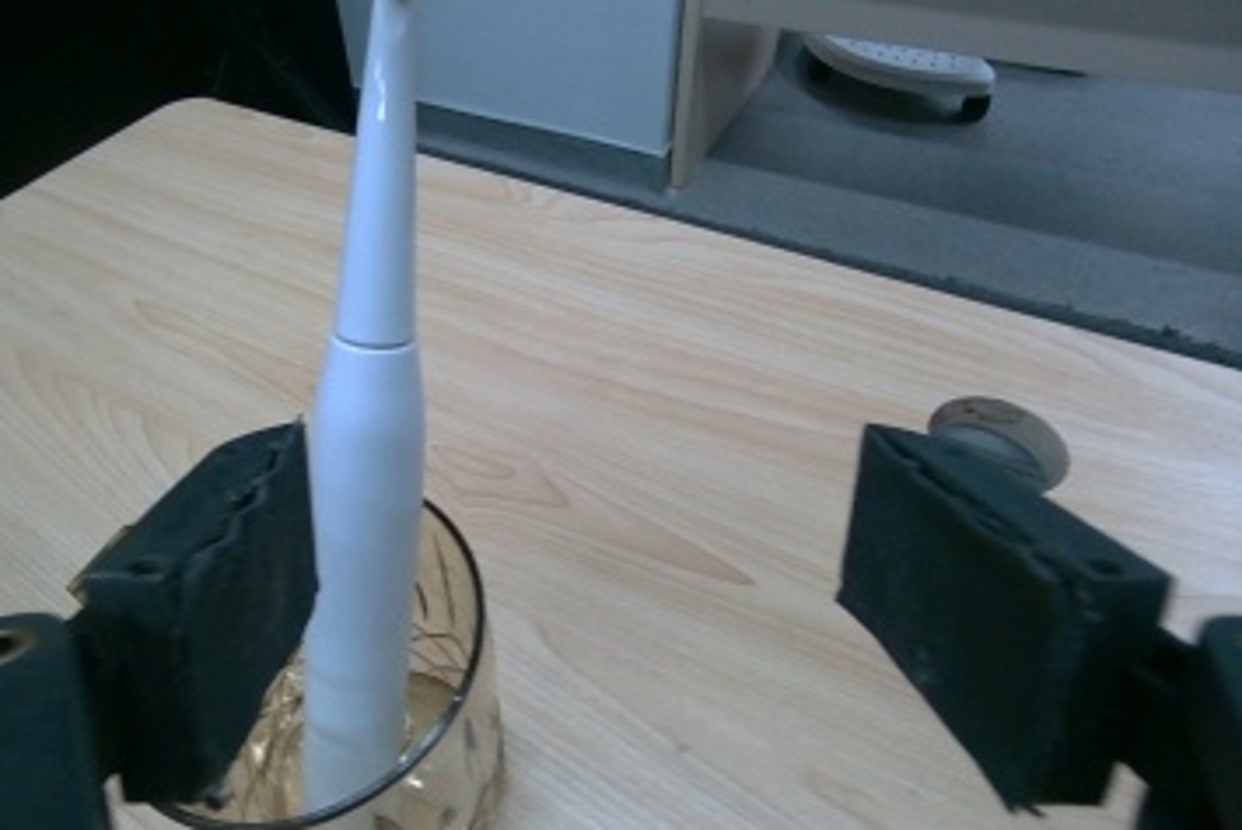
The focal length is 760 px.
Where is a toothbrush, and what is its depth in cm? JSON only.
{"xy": [372, 393], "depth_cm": 13.9}
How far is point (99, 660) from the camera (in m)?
0.064
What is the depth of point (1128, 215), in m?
1.284
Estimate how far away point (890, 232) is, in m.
1.295
